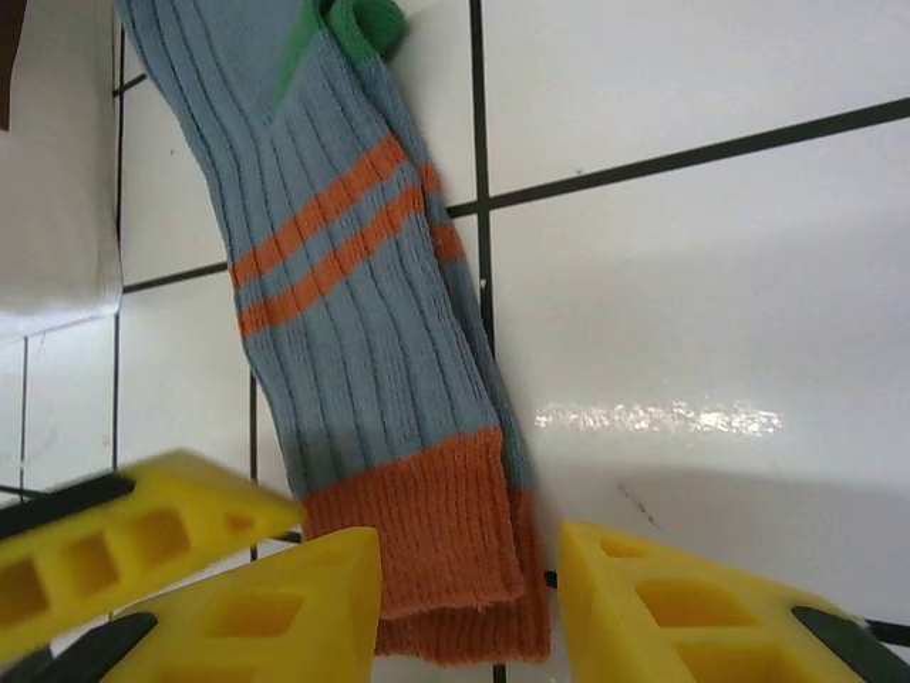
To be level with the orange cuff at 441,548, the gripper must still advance 41 millimetres.
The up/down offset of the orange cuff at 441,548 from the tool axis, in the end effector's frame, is 41 millimetres down.
